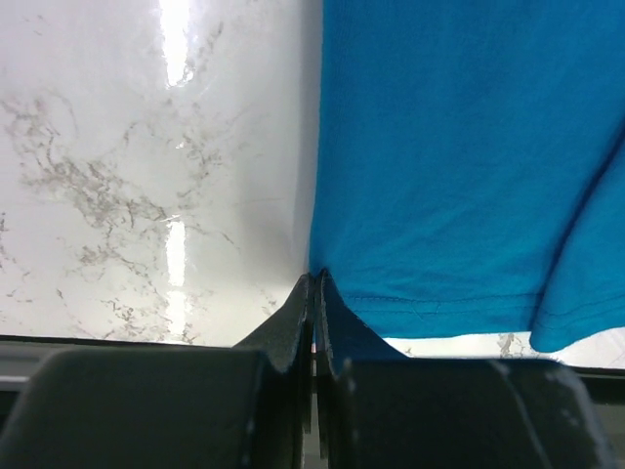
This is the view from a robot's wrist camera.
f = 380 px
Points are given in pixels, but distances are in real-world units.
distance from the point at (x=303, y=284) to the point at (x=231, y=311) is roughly 1.7 inches
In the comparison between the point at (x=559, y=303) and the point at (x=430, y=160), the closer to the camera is the point at (x=430, y=160).
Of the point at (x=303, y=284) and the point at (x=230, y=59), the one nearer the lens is the point at (x=230, y=59).
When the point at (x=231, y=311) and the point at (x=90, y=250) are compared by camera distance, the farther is the point at (x=231, y=311).
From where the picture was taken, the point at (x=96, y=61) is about 3.8 inches away.
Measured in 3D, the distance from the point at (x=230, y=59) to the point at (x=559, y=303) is 6.6 inches.
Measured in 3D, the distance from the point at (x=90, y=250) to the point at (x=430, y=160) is 4.8 inches.
